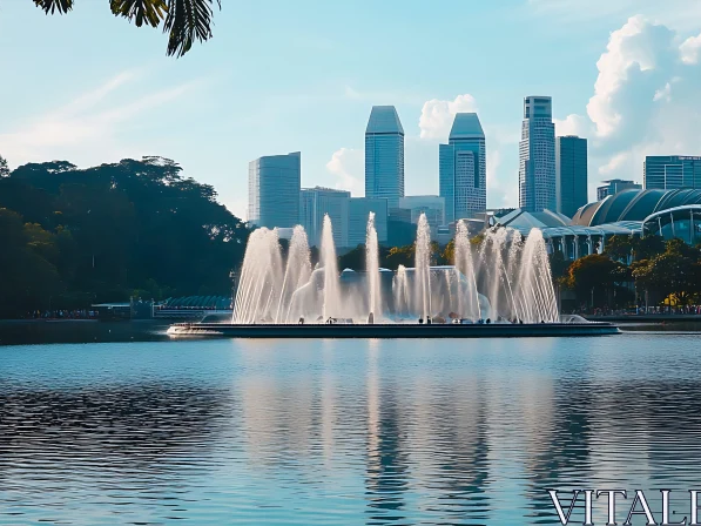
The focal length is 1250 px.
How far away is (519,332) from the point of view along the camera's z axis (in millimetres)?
74141

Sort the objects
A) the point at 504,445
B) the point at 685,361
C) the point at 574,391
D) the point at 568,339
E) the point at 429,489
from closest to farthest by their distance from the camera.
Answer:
the point at 429,489, the point at 504,445, the point at 574,391, the point at 685,361, the point at 568,339

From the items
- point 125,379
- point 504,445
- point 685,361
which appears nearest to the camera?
point 504,445

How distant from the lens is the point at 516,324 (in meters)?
74.2

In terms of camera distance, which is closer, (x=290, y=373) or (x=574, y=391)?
(x=574, y=391)

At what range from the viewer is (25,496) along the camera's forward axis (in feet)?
58.6

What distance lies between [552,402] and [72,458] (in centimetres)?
1326

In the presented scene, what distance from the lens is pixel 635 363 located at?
4605 cm

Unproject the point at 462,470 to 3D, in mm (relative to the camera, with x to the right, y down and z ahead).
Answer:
(1764, 3278, 19671)

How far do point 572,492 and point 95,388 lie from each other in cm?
2179

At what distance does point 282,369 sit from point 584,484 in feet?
88.7

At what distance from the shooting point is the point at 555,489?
58.3ft

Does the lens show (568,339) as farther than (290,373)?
Yes

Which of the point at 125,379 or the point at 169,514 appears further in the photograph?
the point at 125,379

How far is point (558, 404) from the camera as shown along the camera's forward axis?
29943 mm

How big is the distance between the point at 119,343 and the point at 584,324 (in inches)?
1111

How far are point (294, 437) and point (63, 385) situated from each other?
1541cm

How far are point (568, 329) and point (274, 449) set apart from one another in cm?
5523

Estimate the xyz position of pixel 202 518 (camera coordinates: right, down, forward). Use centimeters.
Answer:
(-190, 329, 1612)

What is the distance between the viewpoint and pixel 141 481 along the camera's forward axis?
62.2 ft

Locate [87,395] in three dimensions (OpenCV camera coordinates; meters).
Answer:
(-7.12, 3.58, 34.04)

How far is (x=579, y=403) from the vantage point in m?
30.1

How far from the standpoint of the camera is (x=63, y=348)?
65.5 metres
